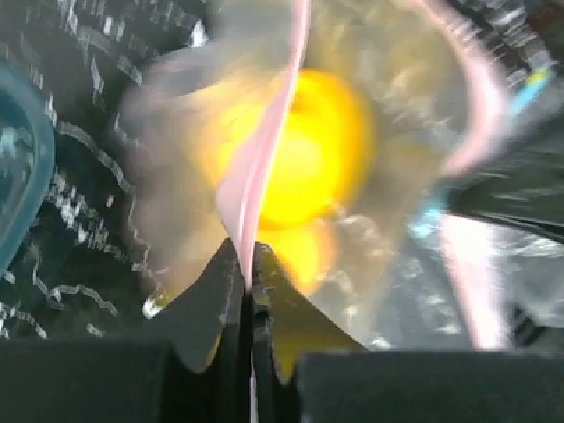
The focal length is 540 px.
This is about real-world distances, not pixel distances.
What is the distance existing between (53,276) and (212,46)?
24.9cm

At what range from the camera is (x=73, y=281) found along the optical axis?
0.453 meters

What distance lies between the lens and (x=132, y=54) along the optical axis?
483 millimetres

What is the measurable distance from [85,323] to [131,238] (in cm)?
7.9

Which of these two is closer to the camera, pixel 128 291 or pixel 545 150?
pixel 545 150

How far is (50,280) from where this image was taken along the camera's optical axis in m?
0.450

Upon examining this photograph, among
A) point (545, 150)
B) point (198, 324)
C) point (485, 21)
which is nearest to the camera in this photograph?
point (198, 324)

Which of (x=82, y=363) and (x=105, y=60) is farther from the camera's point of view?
(x=105, y=60)

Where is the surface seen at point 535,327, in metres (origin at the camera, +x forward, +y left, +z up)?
(0.518, -0.234, -0.107)

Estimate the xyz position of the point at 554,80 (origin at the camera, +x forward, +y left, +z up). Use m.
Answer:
(0.555, -0.277, 0.134)

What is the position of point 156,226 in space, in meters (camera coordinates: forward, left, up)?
(0.470, 0.109, -0.012)

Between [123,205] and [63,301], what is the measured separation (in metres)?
0.094

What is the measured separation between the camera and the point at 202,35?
0.497m

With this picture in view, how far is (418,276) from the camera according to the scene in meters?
0.508

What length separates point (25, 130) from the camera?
0.459m

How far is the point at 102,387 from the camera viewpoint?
3.3 cm

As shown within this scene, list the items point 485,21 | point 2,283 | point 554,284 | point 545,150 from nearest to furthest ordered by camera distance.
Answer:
1. point 545,150
2. point 2,283
3. point 554,284
4. point 485,21

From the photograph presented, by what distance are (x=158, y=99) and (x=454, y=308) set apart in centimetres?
33.1

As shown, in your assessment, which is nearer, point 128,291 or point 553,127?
point 553,127

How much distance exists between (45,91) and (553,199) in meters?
0.426

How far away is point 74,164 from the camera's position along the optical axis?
1.518 ft

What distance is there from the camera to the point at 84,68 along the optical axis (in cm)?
47.3

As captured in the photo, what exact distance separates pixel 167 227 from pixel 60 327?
0.395 ft
